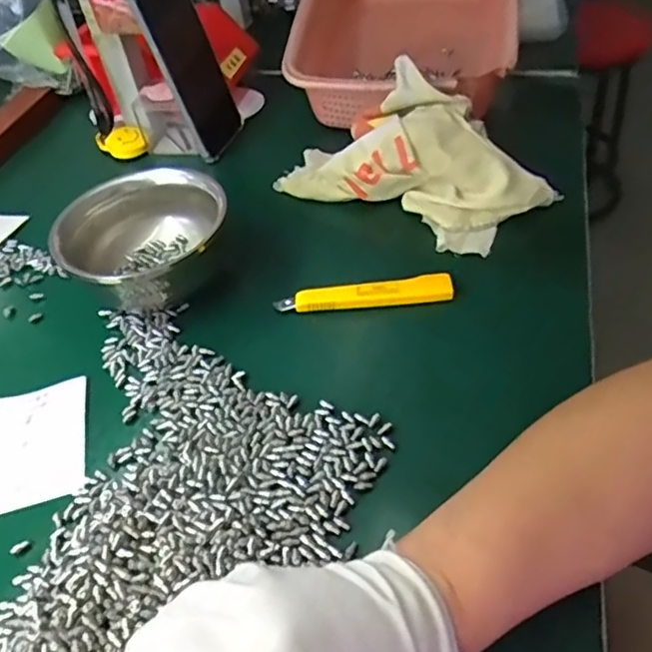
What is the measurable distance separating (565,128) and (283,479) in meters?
0.535

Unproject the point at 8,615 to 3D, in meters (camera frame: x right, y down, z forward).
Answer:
(-0.165, 0.151, 0.316)

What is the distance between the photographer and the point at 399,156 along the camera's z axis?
0.488 metres

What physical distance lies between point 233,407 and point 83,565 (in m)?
0.124

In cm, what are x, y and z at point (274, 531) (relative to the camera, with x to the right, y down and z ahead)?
(-2.8, 11.2, 33.0)

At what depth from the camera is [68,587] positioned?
1.023ft

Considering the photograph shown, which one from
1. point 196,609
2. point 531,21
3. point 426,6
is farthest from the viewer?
point 531,21

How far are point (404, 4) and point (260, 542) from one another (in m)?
0.682

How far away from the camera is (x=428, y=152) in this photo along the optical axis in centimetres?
48.7

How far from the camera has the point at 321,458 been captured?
35.8 centimetres

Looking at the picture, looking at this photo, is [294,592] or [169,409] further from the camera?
[169,409]

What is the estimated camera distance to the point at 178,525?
0.334 metres

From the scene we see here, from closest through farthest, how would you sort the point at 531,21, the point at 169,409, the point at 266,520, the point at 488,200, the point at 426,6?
the point at 266,520
the point at 169,409
the point at 488,200
the point at 426,6
the point at 531,21

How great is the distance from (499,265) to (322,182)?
0.169 m

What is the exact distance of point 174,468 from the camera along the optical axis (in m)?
0.361

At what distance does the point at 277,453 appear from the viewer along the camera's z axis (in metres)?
0.364

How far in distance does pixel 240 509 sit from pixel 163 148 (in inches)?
17.39

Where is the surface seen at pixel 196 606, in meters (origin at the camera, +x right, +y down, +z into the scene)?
(-0.046, 0.100, 0.215)

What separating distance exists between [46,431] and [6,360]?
0.087 m

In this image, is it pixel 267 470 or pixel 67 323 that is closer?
pixel 267 470

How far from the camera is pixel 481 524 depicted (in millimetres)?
256

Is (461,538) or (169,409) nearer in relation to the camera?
(461,538)

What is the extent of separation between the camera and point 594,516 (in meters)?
0.273
